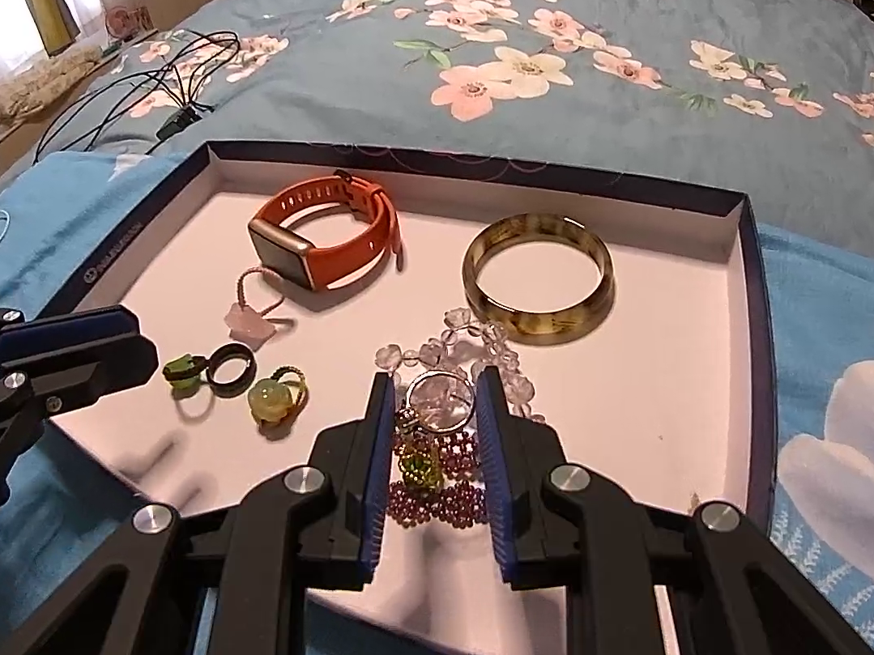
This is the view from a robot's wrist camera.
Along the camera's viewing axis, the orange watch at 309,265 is 8.0 in out.
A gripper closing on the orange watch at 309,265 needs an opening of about 2.7 in.
